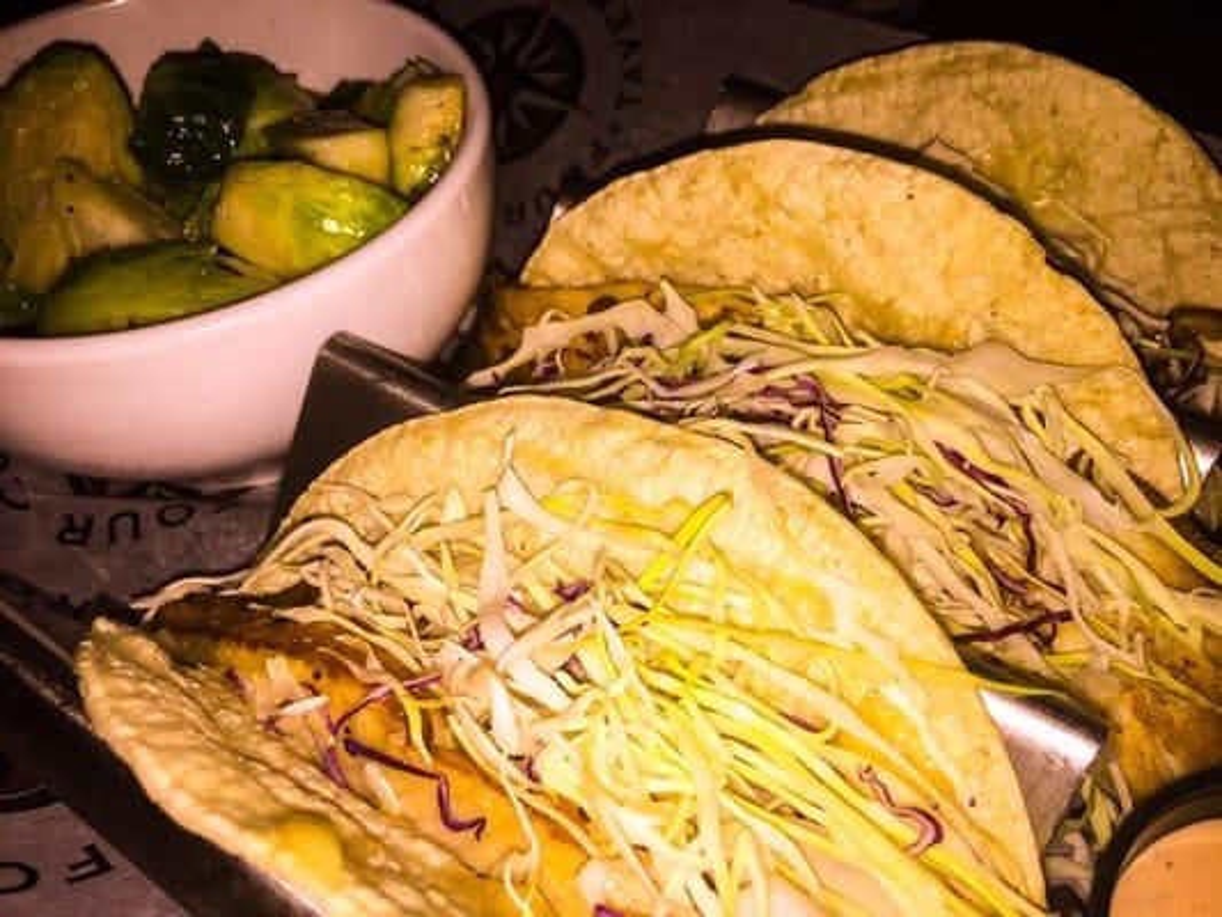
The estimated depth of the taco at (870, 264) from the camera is 31.1 centimeters.
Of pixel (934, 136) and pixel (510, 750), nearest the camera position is pixel (510, 750).
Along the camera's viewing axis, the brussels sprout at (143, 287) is 30.9 centimeters out.
